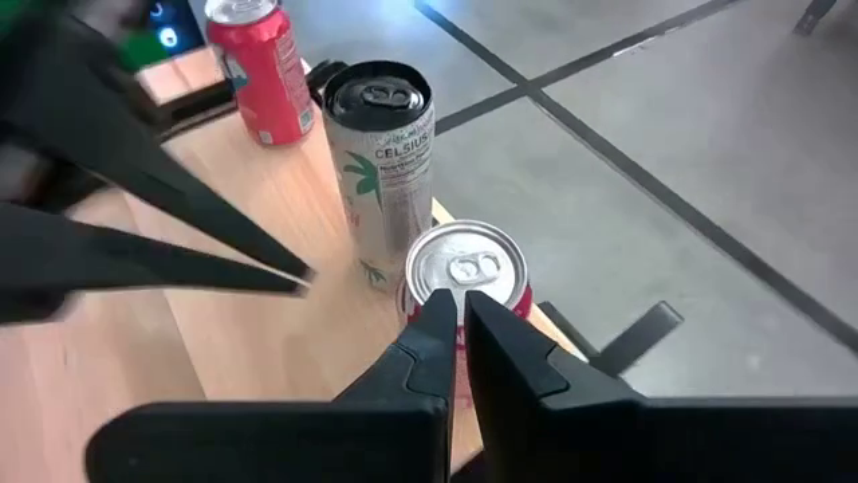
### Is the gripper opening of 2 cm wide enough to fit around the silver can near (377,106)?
No.

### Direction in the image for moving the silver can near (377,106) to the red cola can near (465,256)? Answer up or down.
down

